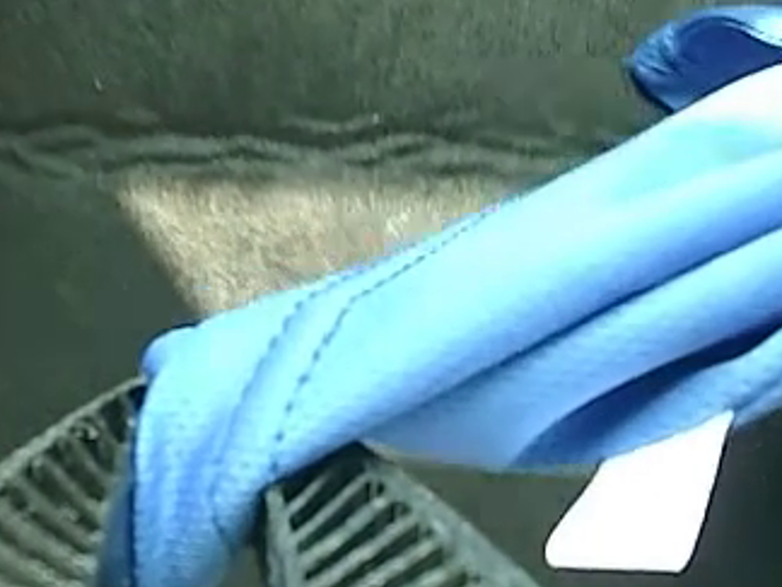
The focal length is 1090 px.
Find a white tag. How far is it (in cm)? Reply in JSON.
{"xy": [645, 501], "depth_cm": 25.7}
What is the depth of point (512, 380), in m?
0.119
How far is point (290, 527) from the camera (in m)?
0.108
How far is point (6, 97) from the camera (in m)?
0.291
